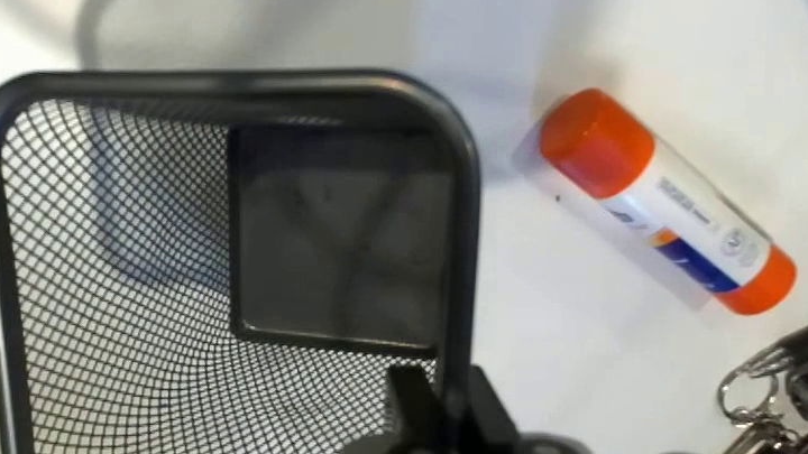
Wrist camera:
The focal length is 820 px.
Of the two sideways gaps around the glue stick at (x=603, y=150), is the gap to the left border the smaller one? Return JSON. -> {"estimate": "no"}
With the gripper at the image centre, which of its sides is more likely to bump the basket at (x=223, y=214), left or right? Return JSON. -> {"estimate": "left"}
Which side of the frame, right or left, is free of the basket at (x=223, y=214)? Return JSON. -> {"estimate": "right"}
